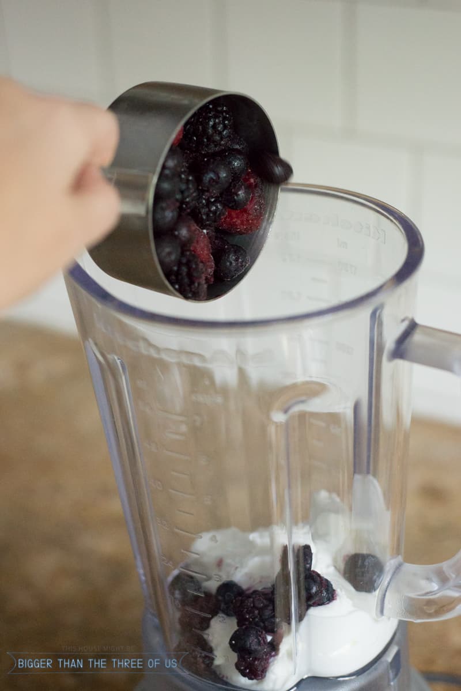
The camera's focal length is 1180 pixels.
The range from the camera to the stainless steel measuring cup at pixel (144, 169) is 0.404 meters.
The distance from the camera to the raspberry at pixel (248, 212) is 0.472 meters.
The z-distance from the camera to the blackberry at pixel (208, 128) is 0.443 meters.
The blueberry at pixel (363, 571) appears at a camera distance of 0.455 meters.
The estimated distance from the raspberry at pixel (248, 212) to the blueberry at pixel (363, 571) is 0.148 meters.
Measured from the camera, the closer of the spot at pixel (302, 260) and the spot at pixel (302, 379) is the spot at pixel (302, 379).
Going straight from the blackberry at pixel (208, 128) to the stainless steel measuring cup at pixel (144, 169) covers 0.049 meters.
